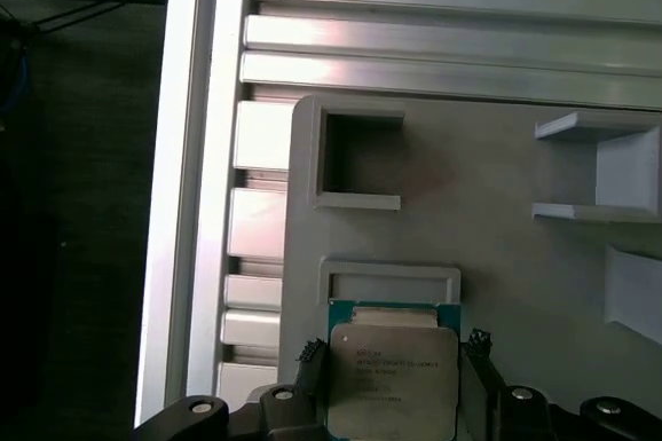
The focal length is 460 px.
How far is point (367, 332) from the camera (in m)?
0.15
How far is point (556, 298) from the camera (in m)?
0.20
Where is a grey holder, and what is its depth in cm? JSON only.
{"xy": [614, 168], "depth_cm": 18.4}
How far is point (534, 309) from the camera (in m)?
0.20
